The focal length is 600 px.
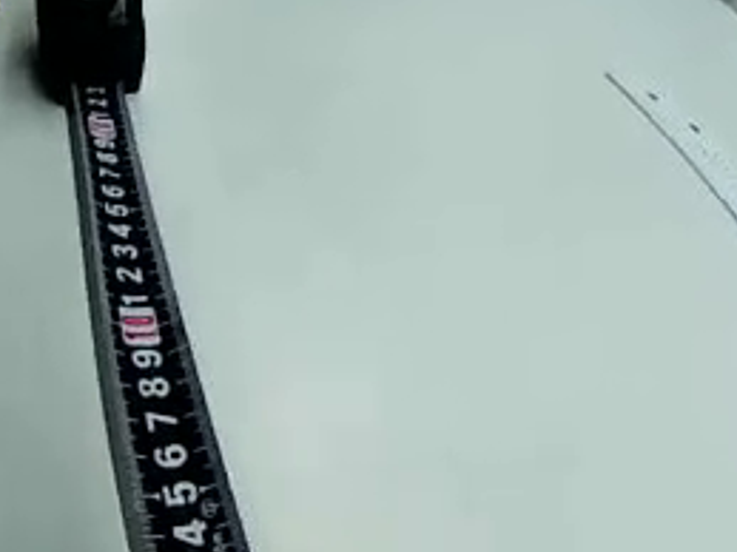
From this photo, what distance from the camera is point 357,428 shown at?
16.6 centimetres

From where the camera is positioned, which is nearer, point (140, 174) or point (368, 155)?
point (140, 174)

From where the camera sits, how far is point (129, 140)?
0.213 meters

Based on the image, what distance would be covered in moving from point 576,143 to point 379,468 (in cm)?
21.7

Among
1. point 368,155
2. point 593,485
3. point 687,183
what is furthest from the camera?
point 687,183

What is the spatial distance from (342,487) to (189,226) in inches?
4.09

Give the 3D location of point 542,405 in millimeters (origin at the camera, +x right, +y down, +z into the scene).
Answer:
(57, 39, 187)

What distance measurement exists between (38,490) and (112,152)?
0.127 metres

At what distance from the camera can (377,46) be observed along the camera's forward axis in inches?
12.56

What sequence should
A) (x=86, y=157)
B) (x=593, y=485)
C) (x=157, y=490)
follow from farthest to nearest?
(x=86, y=157) > (x=593, y=485) > (x=157, y=490)

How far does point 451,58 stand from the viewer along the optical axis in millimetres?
331

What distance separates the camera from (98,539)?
12.8 cm

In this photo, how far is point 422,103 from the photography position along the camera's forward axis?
0.287 metres

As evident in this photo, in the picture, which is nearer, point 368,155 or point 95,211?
point 95,211

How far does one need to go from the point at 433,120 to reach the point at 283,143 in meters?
0.077

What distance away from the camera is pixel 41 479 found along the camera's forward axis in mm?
133

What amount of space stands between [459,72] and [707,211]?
0.155 m

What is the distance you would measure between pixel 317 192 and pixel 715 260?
0.667 ft

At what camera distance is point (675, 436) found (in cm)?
19.5

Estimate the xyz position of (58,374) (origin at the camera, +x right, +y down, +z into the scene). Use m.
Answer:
(-0.088, 0.026, 0.154)

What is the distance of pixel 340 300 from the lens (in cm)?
19.5

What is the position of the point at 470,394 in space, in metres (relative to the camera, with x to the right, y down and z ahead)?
(0.032, 0.035, 0.183)

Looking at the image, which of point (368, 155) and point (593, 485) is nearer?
point (593, 485)
